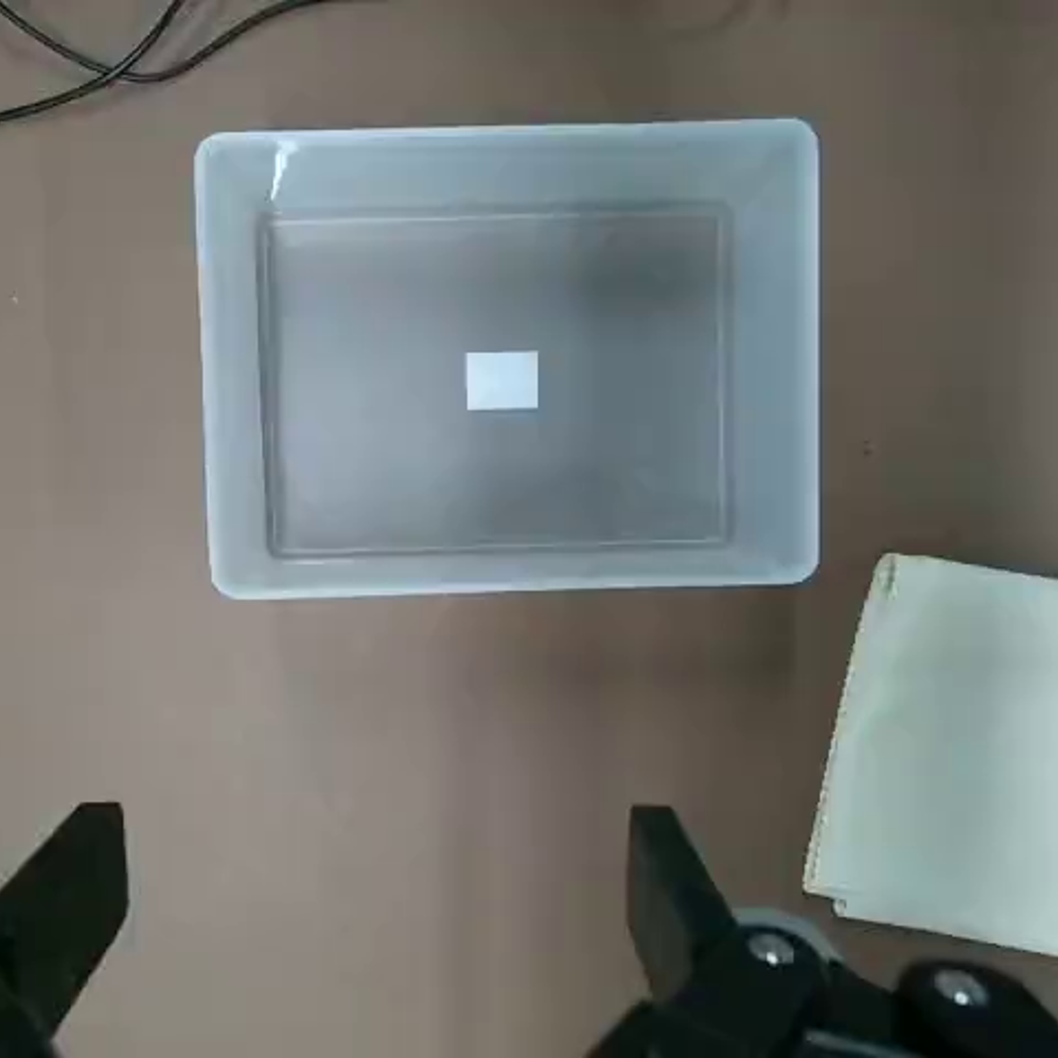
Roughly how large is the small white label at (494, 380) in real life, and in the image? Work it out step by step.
Physical span ≈ 4.5 cm
Endpoints: (466, 380), (536, 380)
Span in the image = 536 − 466 = 70 px
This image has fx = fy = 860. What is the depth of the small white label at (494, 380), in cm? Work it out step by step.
Distance from the camera = focal length × physical span / span in the image = 860 × 4.5 / 70 = 55.3 cm
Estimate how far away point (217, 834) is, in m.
0.565
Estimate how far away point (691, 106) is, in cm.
53.4
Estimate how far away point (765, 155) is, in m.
0.468
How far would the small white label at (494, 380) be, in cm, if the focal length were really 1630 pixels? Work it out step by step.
Distance from the camera = focal length × physical span / span in the image = 1630 × 4.5 / 70 = 104.8 cm
